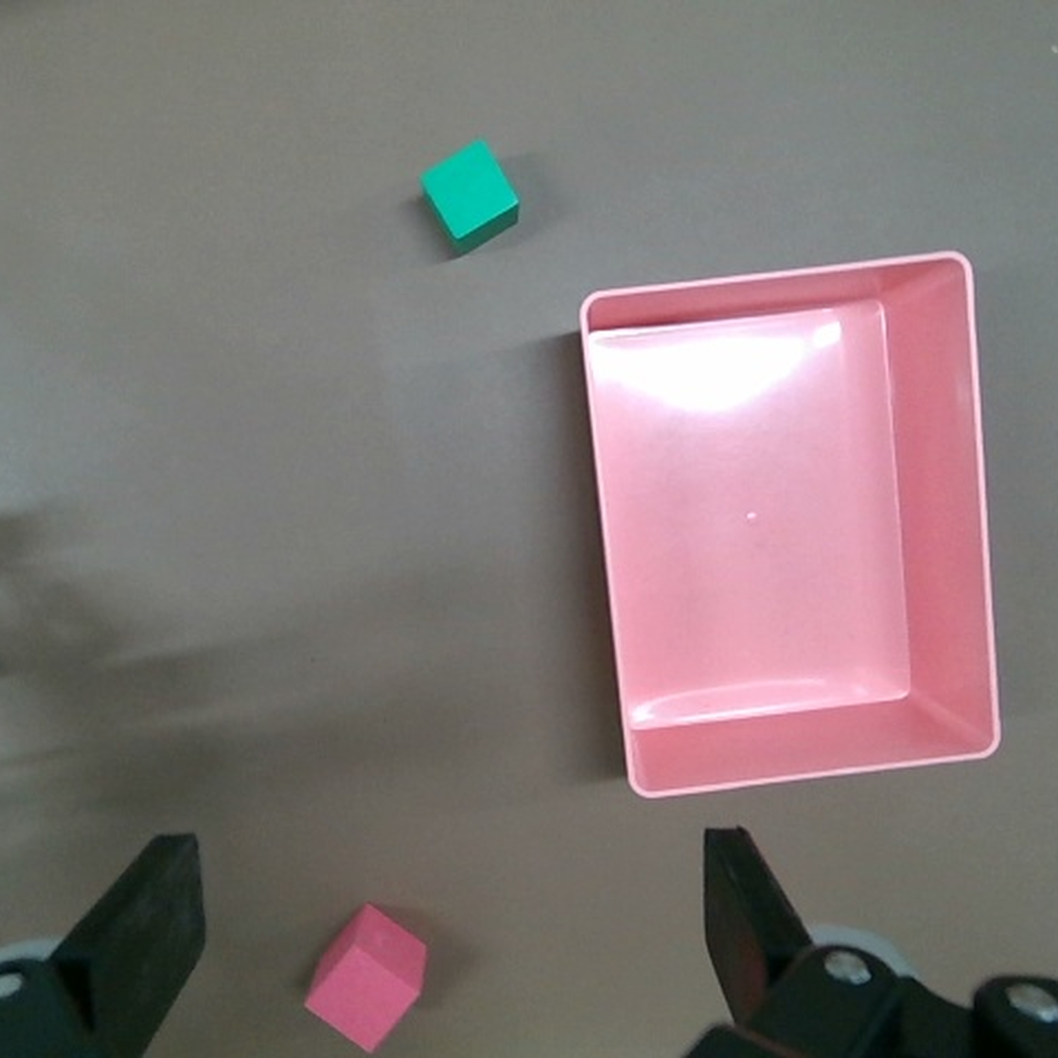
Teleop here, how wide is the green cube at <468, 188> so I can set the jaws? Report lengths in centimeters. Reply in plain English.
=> The real width of the green cube at <468, 188> is roughly 5.0 centimeters.
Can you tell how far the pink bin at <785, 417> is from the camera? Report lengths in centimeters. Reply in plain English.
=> The pink bin at <785, 417> lies at roughly 61.9 centimeters from the camera.
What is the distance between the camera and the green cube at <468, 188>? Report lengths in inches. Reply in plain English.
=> The green cube at <468, 188> is at a depth of 22.0 inches.
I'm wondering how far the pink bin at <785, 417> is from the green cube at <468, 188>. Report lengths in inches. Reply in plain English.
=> The vector from the green cube at <468, 188> to the pink bin at <785, 417> has a length of 10.8 inches.
